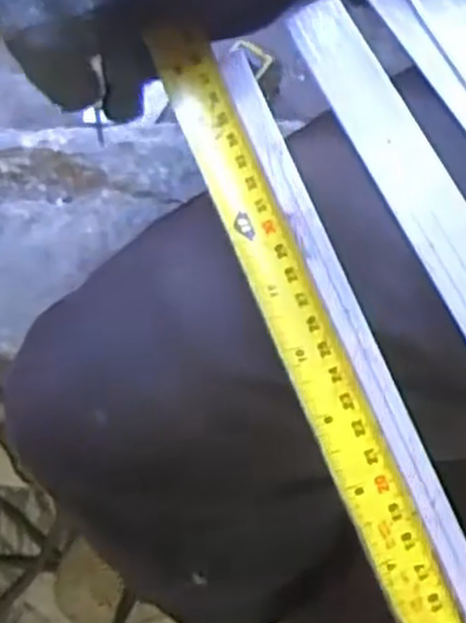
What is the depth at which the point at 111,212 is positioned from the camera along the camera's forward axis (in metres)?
0.512

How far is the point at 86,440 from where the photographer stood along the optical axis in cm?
33.1

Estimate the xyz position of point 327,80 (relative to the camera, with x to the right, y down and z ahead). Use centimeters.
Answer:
(3.7, -9.2, 32.8)

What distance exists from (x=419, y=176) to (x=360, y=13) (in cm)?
7.7

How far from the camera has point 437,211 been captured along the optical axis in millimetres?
304

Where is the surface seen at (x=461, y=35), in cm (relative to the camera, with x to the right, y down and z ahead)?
(9.1, -11.0, 32.1)

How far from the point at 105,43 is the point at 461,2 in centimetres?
14.3

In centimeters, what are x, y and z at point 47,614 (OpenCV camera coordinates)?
(-15.9, 26.4, 82.2)

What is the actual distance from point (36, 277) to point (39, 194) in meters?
0.055

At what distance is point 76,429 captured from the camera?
0.332m

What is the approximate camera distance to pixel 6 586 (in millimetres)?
832

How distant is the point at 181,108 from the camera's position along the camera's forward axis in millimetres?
339

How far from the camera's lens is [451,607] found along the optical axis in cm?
28.1

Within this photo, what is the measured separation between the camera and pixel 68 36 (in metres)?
0.318

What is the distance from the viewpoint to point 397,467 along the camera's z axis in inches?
11.48

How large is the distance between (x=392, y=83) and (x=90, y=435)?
177 millimetres
